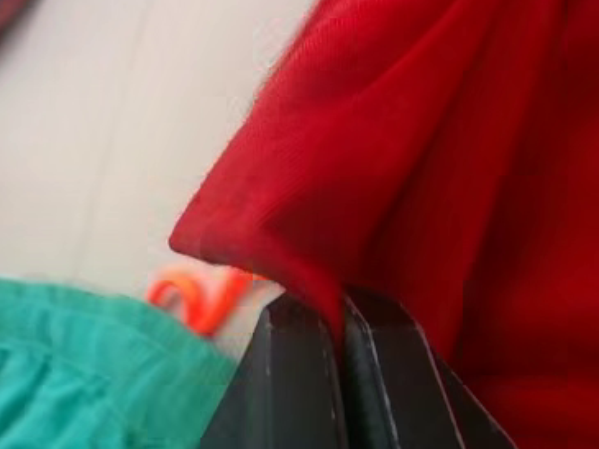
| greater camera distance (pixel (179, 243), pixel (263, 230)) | pixel (179, 243) |
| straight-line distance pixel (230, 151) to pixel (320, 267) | 0.030 meters |
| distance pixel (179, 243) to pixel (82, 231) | 0.208 meters |
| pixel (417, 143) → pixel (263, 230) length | 0.028 meters |
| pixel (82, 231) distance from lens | 0.301 meters |
